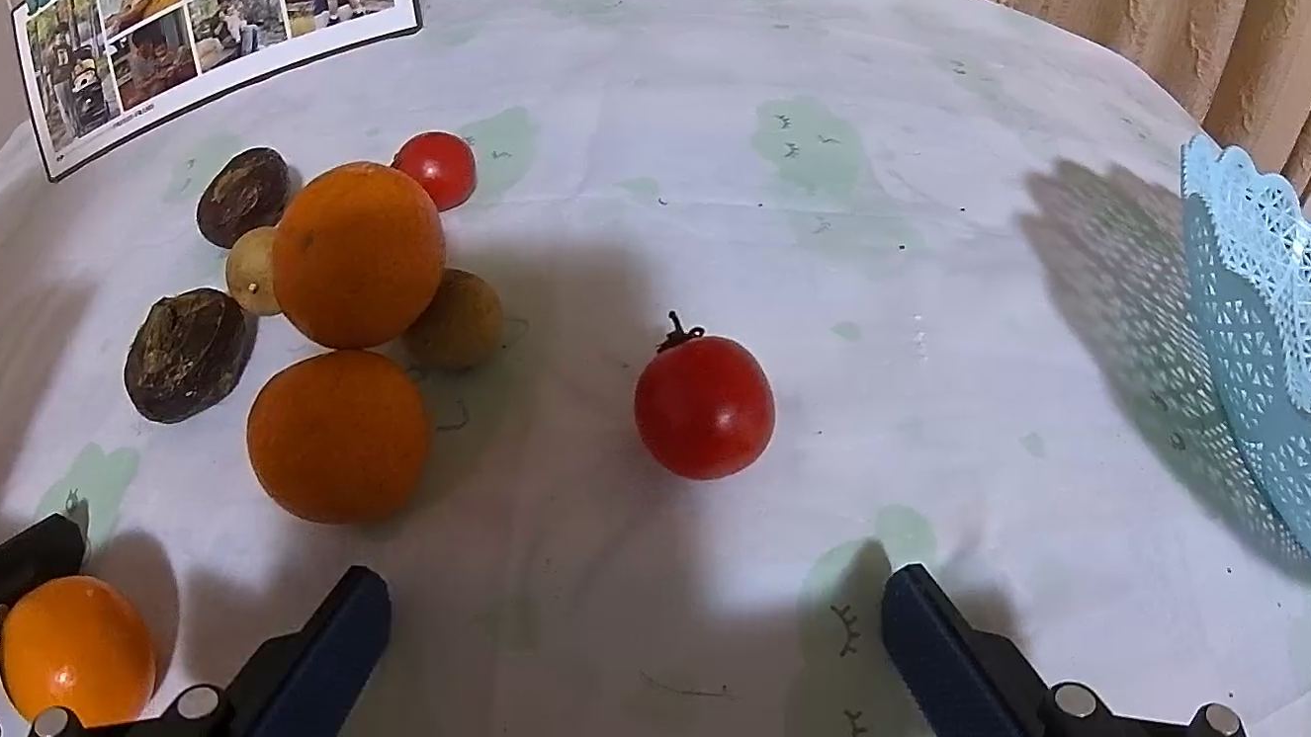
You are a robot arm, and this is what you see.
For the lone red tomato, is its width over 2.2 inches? No
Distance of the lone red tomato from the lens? ~4.4 inches
